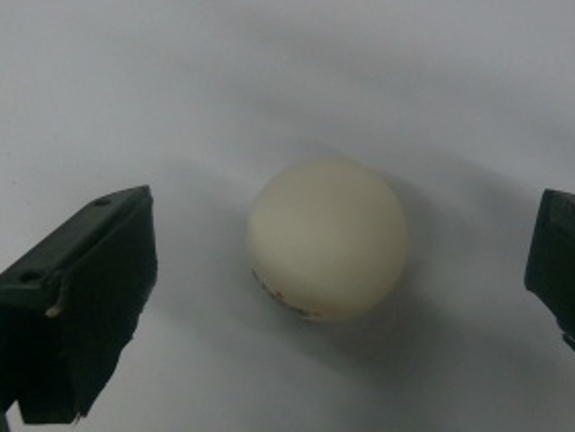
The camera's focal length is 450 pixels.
How much is the width of the cream-white ball near (x=328, y=238)? [millimeters] Spell it out.
Answer: thirty-seven millimetres
please estimate depth for the cream-white ball near (x=328, y=238)
[millimeters] Spell it out.
Answer: ninety-six millimetres
